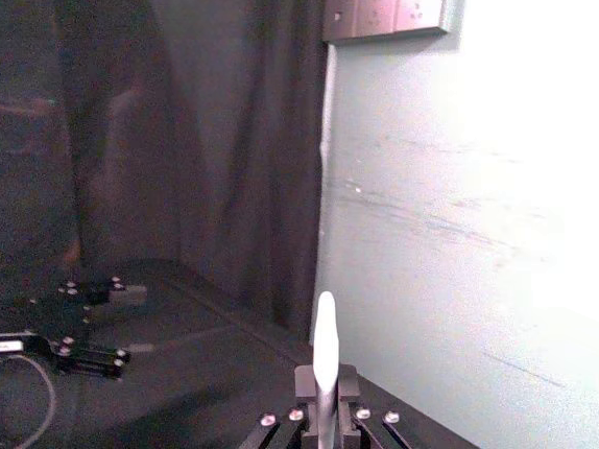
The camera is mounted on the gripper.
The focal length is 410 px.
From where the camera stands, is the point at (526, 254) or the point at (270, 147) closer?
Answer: The point at (526, 254)
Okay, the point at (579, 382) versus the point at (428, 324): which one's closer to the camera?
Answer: The point at (579, 382)
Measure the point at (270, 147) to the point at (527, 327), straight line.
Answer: Around 584 mm
